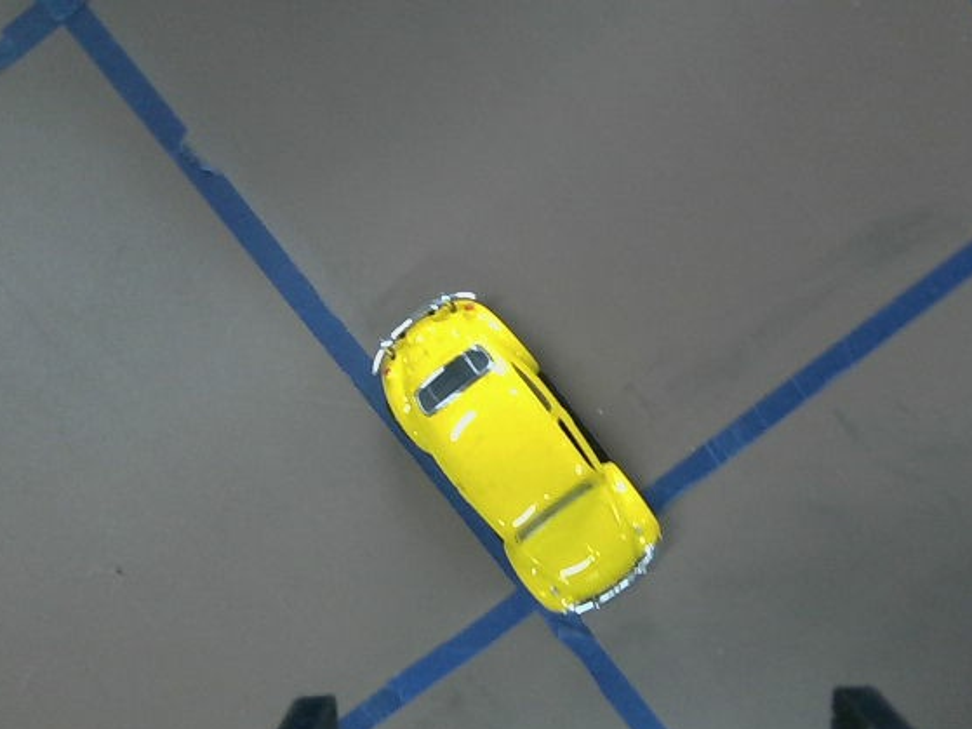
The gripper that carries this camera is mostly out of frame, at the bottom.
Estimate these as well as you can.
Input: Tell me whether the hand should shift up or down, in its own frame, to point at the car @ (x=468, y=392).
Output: up
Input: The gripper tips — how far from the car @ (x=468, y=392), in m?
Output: 0.108
